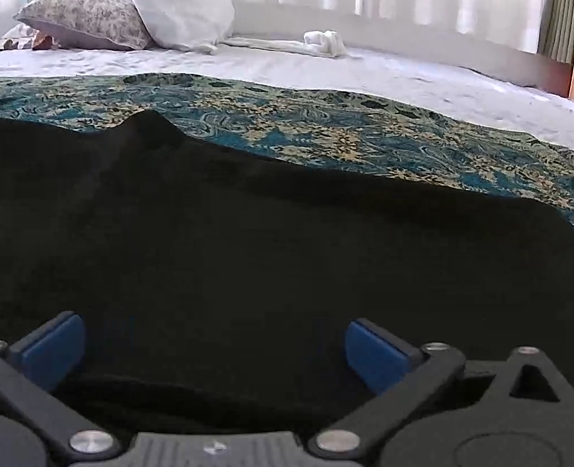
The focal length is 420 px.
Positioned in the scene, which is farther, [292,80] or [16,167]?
[292,80]

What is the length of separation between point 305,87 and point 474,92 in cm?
52.2

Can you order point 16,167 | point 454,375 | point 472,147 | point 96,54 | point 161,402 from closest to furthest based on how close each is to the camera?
point 454,375 < point 161,402 < point 16,167 < point 472,147 < point 96,54

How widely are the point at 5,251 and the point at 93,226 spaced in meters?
0.05

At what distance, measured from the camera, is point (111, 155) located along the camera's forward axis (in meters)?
0.26

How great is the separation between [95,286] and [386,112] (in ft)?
1.60

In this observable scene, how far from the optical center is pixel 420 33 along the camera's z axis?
4.869 ft

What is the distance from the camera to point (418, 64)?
4.403 feet

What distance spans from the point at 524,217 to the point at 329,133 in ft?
0.71

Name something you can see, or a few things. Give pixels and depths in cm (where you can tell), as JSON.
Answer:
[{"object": "white sheet", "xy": [335, 70]}, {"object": "grey floral pillow", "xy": [86, 13], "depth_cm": 93.7}, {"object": "teal-and-cream patterned bedspread", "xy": [392, 135], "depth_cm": 45.5}]

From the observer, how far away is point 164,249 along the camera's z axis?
196mm

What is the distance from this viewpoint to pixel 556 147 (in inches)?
21.83

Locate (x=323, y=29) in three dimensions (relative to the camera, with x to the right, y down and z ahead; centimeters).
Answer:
(16.3, -78.0, 150.9)

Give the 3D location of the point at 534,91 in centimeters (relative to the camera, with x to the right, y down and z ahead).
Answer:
(92.5, -49.1, 129.2)

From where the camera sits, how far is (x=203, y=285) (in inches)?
6.99

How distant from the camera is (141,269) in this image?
0.18m

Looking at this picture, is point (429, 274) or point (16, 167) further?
point (16, 167)

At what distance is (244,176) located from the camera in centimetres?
27.0
